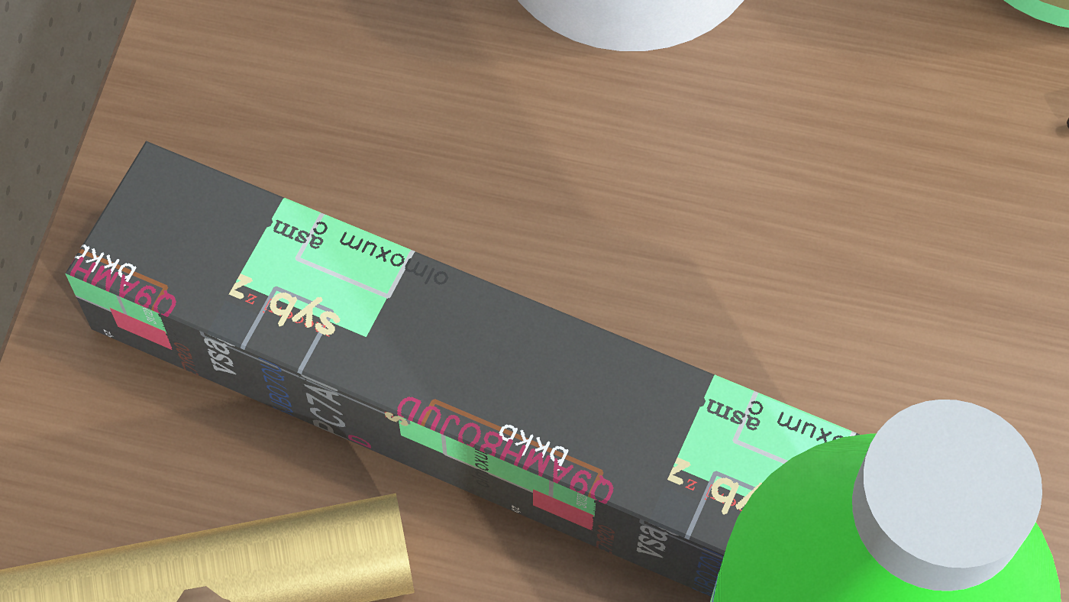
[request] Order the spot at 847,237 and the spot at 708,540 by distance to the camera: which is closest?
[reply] The nearer one is the spot at 708,540.
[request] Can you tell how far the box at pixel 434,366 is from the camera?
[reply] The box at pixel 434,366 sits about 0.534 m away.
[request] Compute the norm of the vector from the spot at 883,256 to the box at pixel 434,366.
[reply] My estimate is 0.143 m.
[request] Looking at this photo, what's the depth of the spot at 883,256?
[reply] About 0.591 m from the camera.
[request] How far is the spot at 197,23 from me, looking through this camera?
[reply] Estimated at 0.624 m.
